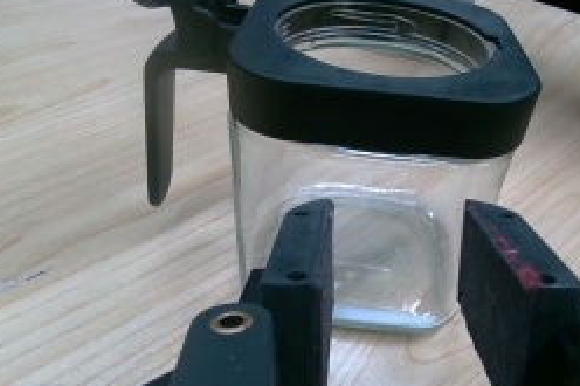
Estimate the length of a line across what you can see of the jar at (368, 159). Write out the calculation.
Physical span: about 6.5 cm
Endpoints: (232, 143), (504, 175)
Span in the image = sqrt((504 - 232)^2 + (175 - 143)^2) = 274 px
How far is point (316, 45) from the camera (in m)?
0.152
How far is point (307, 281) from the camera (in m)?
0.074
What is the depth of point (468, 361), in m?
0.154
